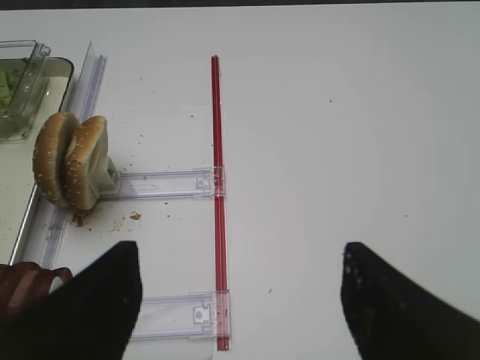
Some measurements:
> Looking down the gripper's axis, how far ahead of the tips is the red strip in m? Roughly is fine.
0.21 meters
> sideways move needed to align with the red strip in m? Roughly is fine.
left by 0.02 meters
